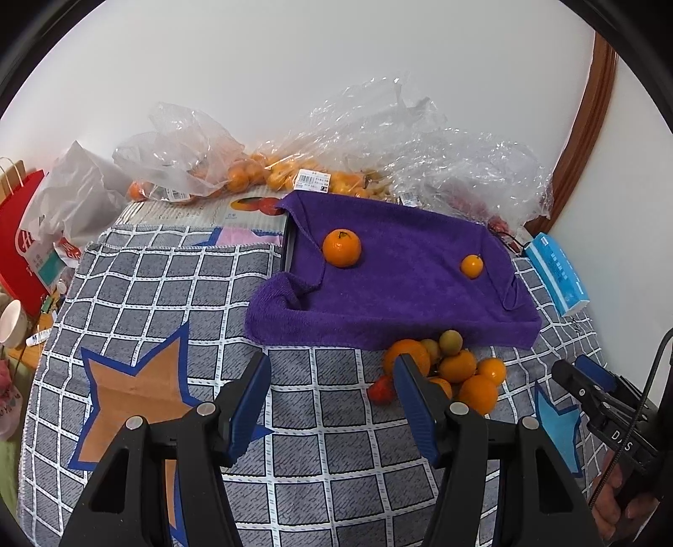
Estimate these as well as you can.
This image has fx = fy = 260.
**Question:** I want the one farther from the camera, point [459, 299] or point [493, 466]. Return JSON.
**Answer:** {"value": "point [459, 299]"}

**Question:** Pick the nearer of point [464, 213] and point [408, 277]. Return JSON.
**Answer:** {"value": "point [408, 277]"}

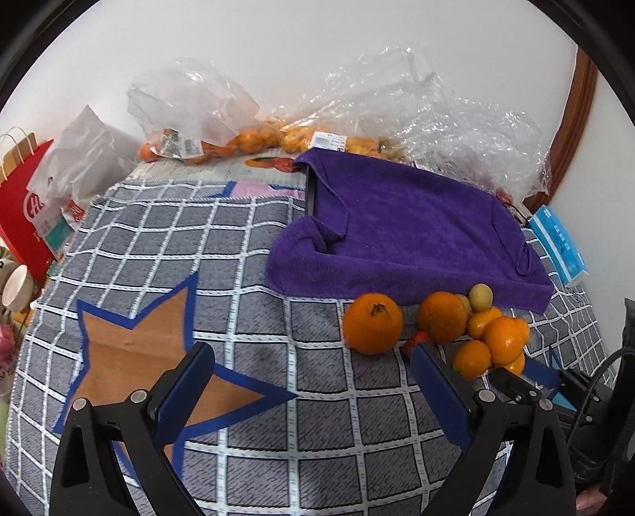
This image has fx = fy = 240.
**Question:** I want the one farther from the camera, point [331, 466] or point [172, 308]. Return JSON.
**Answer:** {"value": "point [172, 308]"}

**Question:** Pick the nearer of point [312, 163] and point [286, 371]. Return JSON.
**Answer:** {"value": "point [286, 371]"}

